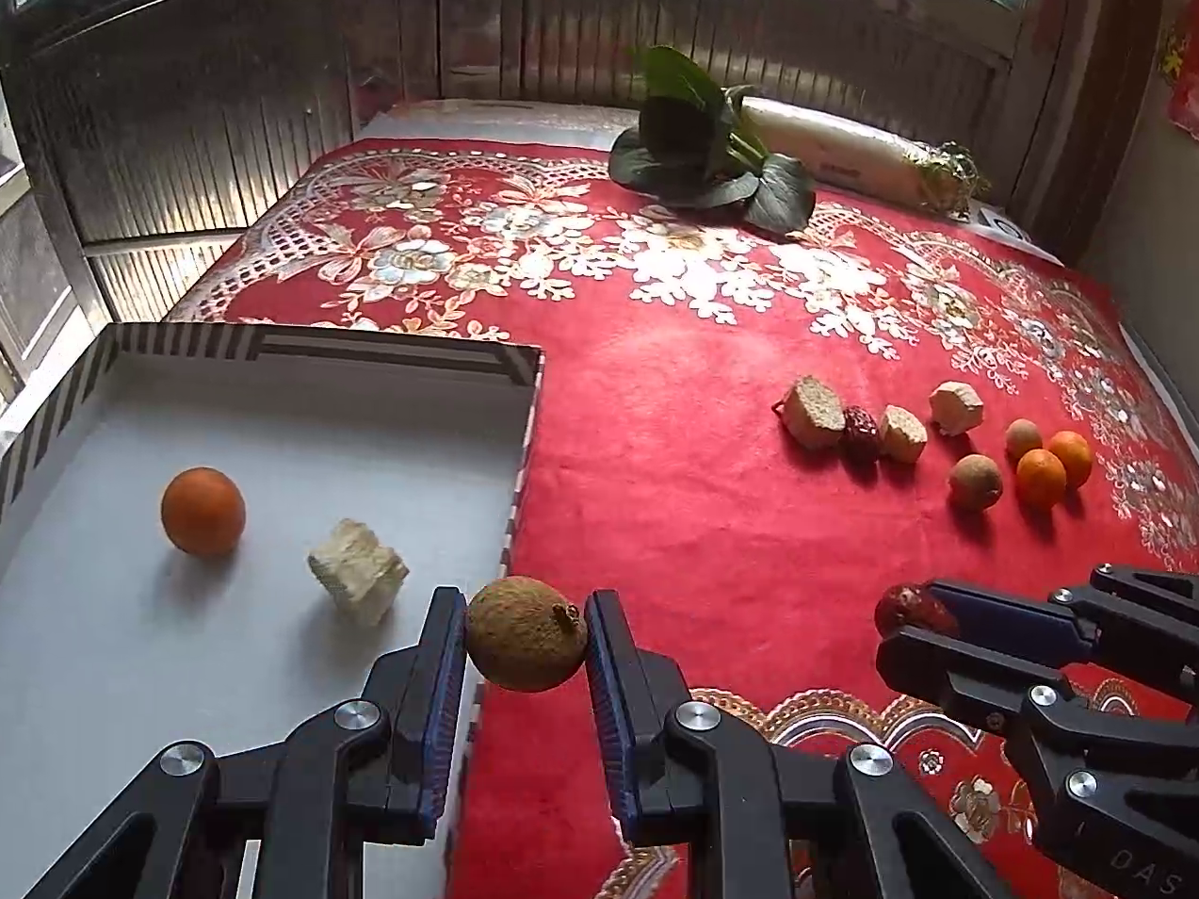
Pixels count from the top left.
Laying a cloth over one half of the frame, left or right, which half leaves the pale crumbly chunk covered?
left

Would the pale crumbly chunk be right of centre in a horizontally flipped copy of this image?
yes

